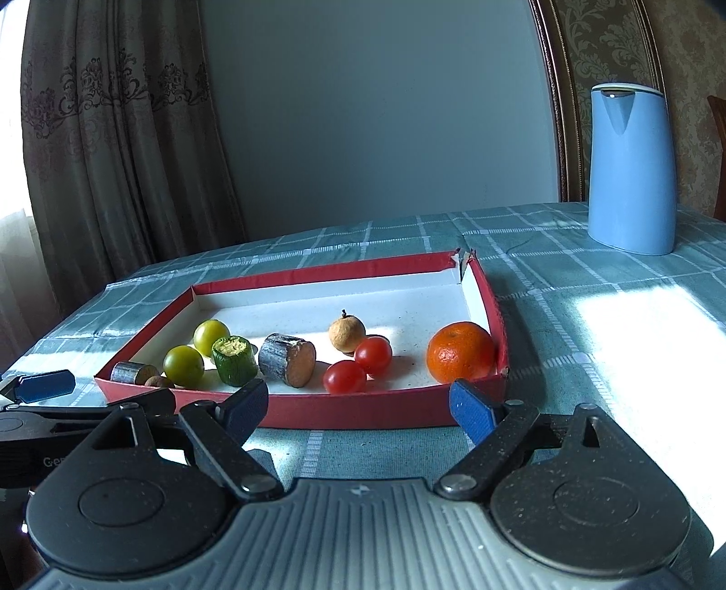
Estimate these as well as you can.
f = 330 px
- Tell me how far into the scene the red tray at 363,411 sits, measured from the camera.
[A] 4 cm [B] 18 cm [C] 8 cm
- [B] 18 cm
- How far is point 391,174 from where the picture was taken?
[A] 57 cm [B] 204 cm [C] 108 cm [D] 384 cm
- [C] 108 cm
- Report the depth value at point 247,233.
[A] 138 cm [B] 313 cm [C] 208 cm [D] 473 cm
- [A] 138 cm
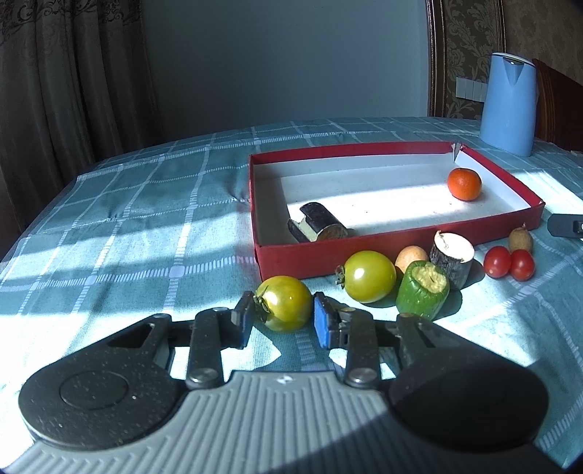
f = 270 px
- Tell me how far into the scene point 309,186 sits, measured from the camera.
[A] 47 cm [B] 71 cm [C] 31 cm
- [C] 31 cm
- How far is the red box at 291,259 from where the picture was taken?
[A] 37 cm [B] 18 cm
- [B] 18 cm
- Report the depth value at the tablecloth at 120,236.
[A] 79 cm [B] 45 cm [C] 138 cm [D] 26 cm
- [D] 26 cm
